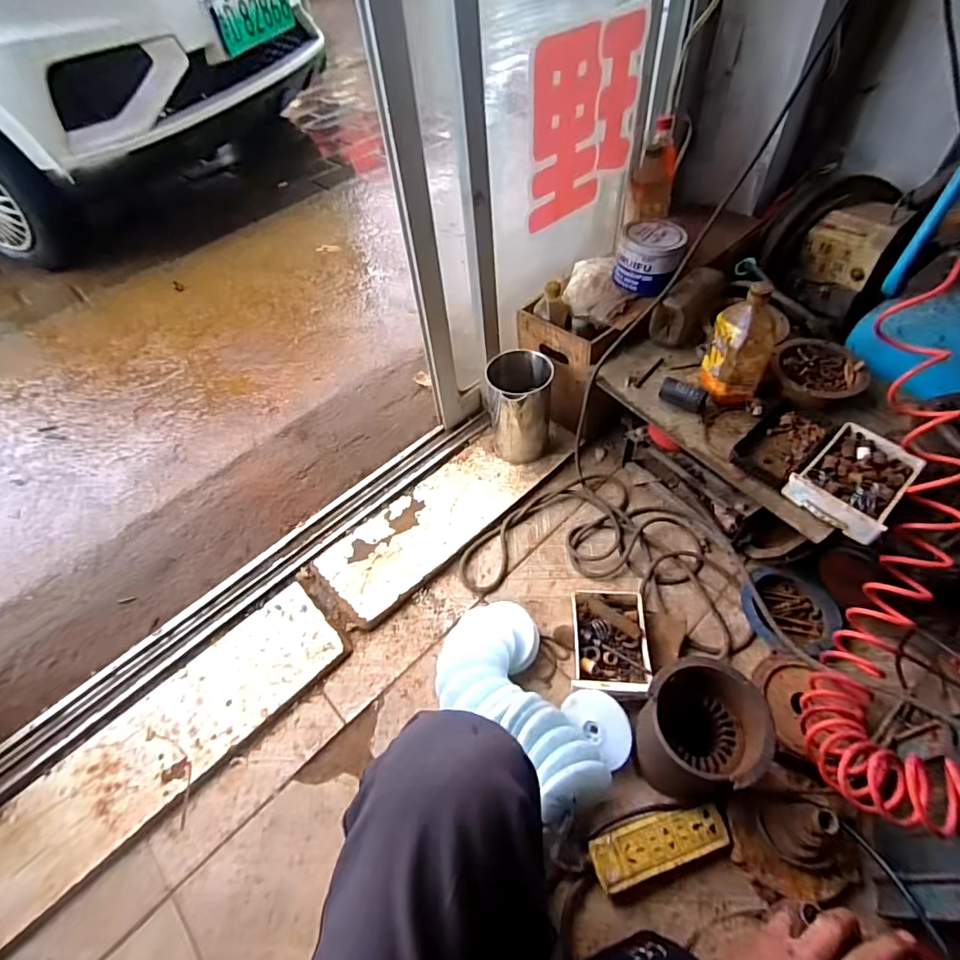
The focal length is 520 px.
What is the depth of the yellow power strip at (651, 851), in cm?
69.2
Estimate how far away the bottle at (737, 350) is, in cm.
84.5
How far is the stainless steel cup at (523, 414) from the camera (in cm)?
109.1
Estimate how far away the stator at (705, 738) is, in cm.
68.1
